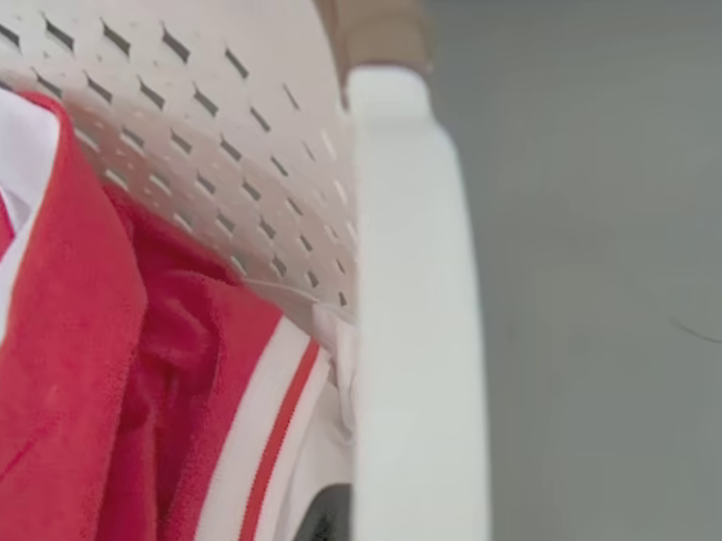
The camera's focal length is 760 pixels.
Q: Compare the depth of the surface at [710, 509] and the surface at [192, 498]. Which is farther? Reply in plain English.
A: Of the surface at [710, 509] and the surface at [192, 498], the one farther from the camera is the surface at [710, 509].
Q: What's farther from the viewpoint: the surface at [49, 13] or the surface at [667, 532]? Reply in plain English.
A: From the camera's viewpoint, the farther of the surface at [49, 13] and the surface at [667, 532] is the surface at [667, 532].
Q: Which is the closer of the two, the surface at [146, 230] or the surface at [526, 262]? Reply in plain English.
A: Depth-wise, of the surface at [146, 230] and the surface at [526, 262], the nearer is the surface at [146, 230].
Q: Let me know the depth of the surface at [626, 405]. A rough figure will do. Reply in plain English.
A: The camera sees the surface at [626, 405] at a depth of 8 inches.
